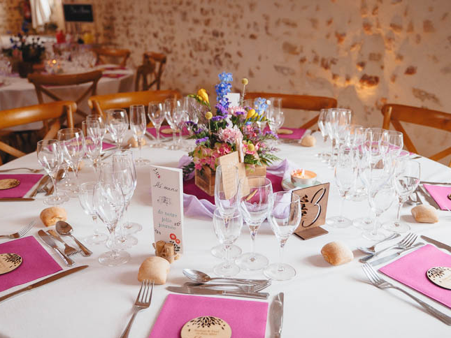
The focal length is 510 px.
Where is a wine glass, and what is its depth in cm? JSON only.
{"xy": [226, 202], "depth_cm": 94.9}
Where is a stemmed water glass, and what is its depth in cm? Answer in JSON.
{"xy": [254, 216], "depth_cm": 95.9}
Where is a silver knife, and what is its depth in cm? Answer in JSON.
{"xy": [28, 288], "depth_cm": 87.8}
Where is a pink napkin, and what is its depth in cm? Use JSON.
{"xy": [448, 297], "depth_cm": 85.5}
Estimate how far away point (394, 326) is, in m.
0.79
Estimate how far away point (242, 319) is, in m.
0.80
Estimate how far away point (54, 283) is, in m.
0.90
